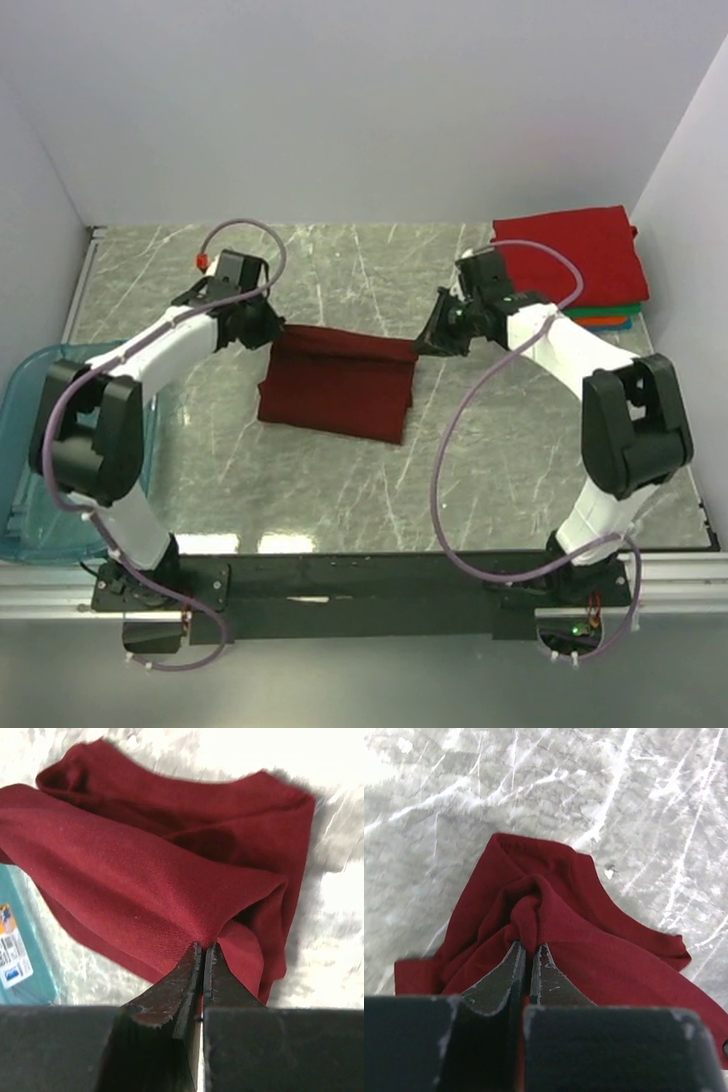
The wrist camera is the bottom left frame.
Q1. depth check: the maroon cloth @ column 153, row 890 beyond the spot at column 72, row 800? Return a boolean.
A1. False

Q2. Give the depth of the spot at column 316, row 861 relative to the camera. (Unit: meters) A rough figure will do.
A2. I'd say 0.19 meters.

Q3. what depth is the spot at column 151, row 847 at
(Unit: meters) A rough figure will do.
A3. I'd say 0.19 meters.

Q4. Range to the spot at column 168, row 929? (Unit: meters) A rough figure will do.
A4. I'd say 0.16 meters.

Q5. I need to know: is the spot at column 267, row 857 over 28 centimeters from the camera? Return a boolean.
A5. False

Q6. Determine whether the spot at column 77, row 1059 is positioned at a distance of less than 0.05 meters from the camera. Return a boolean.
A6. True

